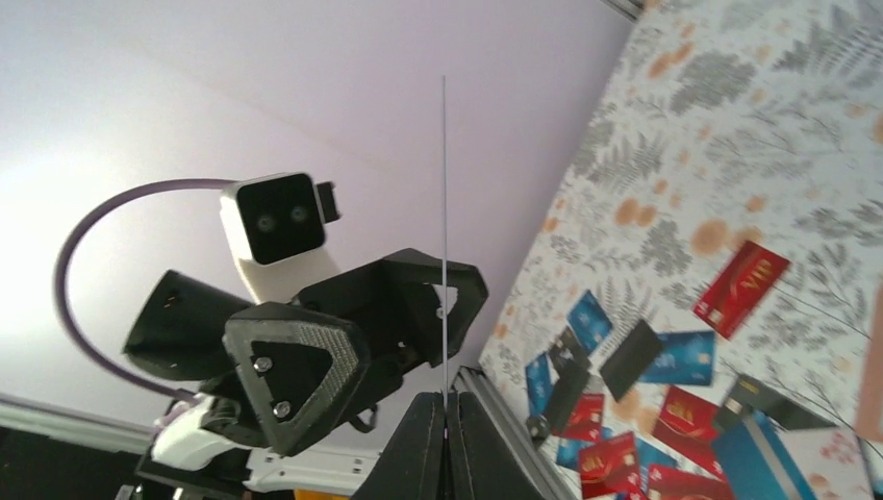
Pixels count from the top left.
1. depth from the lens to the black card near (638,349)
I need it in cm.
49.3cm
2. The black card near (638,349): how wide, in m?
0.041m
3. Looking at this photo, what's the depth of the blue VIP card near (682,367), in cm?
43.5cm
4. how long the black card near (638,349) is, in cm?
8.4cm
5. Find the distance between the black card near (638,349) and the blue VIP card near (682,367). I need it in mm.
61mm
